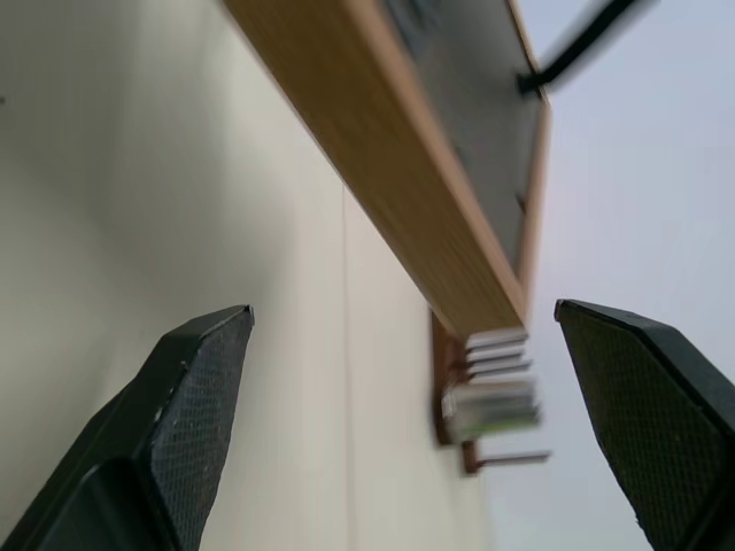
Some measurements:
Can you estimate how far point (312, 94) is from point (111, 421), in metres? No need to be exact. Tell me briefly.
A string stretched from point (111, 421) to point (312, 94) would measure 0.06 metres.
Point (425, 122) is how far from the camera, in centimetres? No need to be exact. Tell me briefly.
From the lens, point (425, 122) is about 9 centimetres away.
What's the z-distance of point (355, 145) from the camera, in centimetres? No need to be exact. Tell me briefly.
Point (355, 145) is at a depth of 9 centimetres.
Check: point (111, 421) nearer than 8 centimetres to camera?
yes
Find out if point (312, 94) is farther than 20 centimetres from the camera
no
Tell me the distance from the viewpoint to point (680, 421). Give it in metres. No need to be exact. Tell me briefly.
From where the picture was taken, point (680, 421) is about 0.06 metres away.
